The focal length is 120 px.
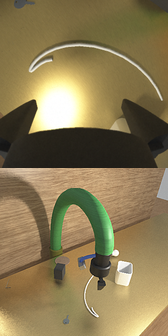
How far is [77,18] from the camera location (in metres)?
0.188

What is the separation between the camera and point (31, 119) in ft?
0.324

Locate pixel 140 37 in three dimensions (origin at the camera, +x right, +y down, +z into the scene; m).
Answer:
(0.115, -0.093, 0.208)

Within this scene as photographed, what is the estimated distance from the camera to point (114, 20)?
19.3 cm

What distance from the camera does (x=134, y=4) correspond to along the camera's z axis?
0.587ft

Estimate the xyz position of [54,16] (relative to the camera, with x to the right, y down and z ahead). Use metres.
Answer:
(-0.052, -0.120, 0.183)

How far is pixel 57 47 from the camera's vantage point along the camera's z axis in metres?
0.202

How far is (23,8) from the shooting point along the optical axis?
0.169 m

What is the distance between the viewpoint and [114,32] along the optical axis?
0.203 metres

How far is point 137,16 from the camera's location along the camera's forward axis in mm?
190

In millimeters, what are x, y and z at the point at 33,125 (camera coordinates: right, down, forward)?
(-135, 112, 286)

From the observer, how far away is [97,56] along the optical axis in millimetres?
221
